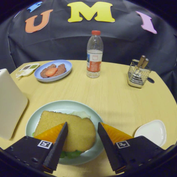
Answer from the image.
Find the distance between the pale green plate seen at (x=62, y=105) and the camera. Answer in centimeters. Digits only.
20.9
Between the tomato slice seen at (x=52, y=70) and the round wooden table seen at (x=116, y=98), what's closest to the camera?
round wooden table
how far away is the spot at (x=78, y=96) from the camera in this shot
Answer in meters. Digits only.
0.267
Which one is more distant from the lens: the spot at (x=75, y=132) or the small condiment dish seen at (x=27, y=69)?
small condiment dish seen at (x=27, y=69)
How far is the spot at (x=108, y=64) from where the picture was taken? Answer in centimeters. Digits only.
47.2
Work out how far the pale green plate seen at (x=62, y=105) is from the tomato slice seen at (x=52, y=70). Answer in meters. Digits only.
0.230
